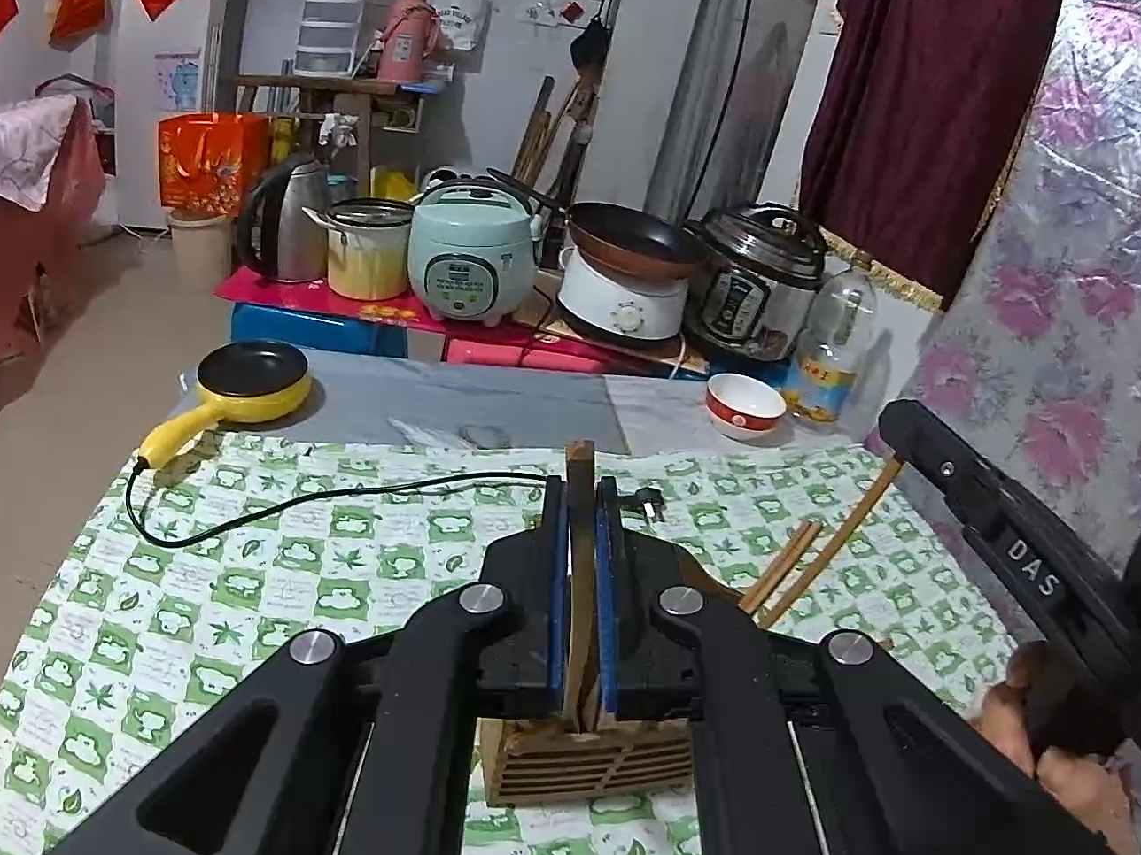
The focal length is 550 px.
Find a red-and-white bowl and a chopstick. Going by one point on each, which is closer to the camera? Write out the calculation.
Red-and-white bowl: at (743, 407), depth ≈ 73.8 cm
Chopstick: at (802, 538), depth ≈ 27.2 cm
Compare the depths: 27.2 < 73.8
Answer: chopstick
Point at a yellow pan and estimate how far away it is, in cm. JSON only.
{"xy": [246, 382], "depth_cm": 56.3}
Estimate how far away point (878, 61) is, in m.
0.835
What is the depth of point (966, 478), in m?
0.148
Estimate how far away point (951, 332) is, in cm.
64.9
